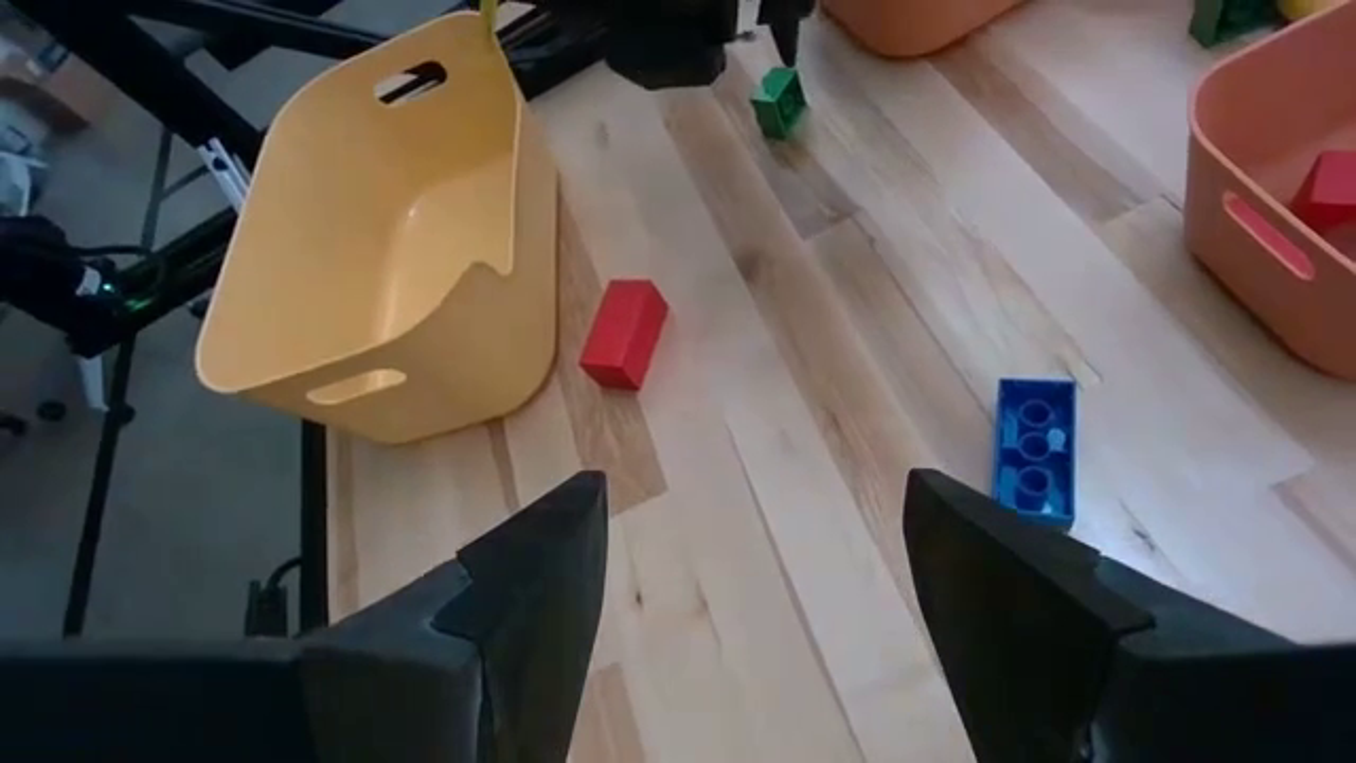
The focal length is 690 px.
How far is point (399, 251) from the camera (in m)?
0.556
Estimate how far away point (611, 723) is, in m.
0.333
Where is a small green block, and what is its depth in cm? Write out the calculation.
Location: (778, 96)
Edge pixels: (769, 71), (789, 136)
Span in pixels = √((789 - 769)² + (136 - 71)²) = 68 px
Real span ≈ 4.4 cm
Depth = focal length × real span / span in pixels = 690 × 4.4 / 68 = 44.6 cm
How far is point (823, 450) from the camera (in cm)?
35.9
